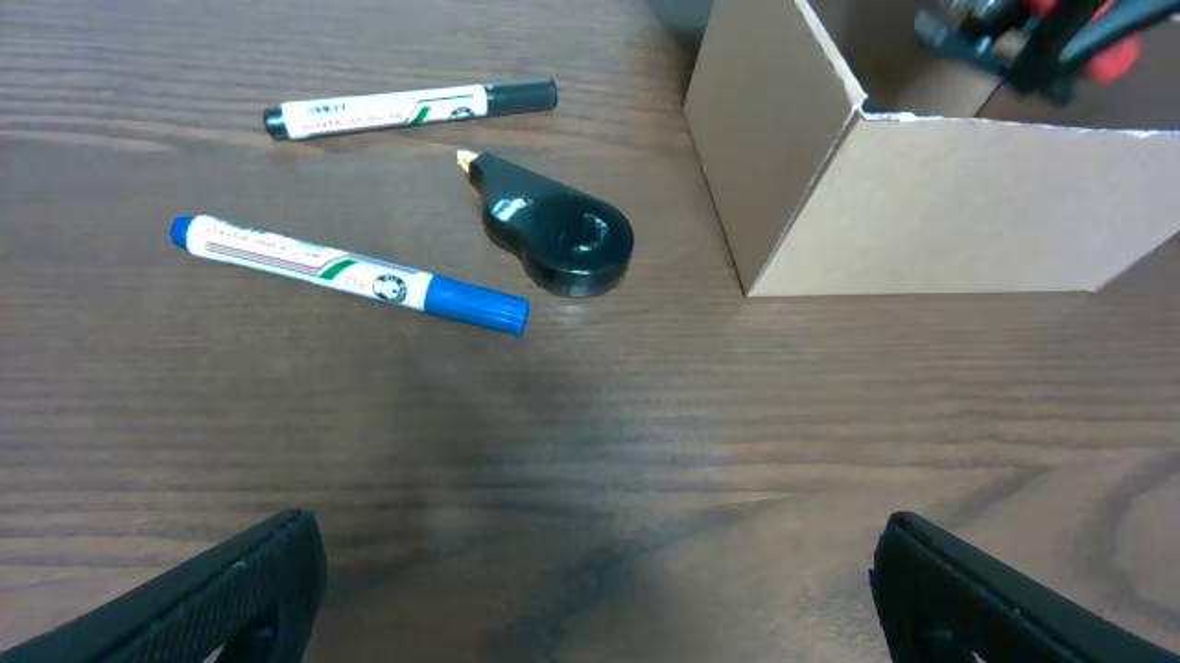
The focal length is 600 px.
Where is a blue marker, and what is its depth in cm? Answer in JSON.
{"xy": [395, 284], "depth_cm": 22.6}
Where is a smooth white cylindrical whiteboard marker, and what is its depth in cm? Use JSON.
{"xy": [301, 120], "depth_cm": 26.9}
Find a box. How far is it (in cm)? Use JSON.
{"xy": [924, 199], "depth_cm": 22.1}
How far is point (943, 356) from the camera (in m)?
0.264
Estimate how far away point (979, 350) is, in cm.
26.9
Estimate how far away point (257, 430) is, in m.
0.203
